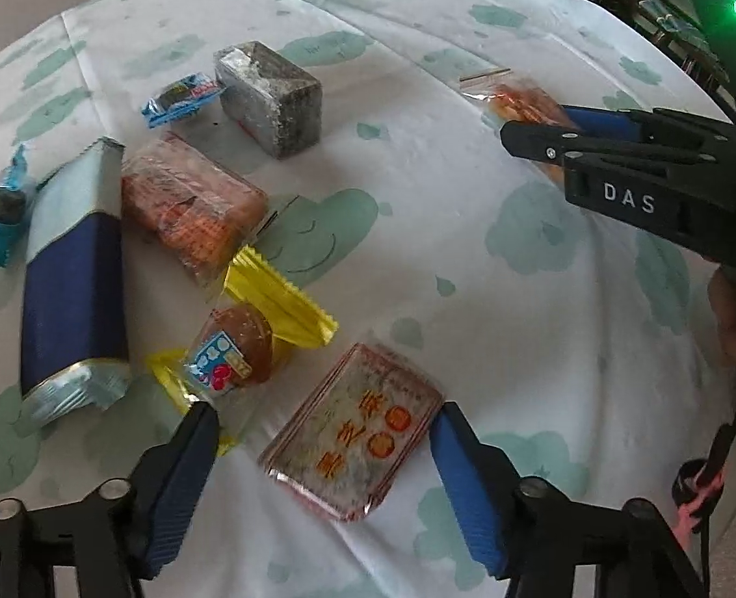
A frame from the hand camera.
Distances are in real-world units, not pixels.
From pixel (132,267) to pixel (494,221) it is 6 inches.
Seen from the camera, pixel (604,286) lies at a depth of 6 inches.
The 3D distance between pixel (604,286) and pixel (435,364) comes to 4 inches.
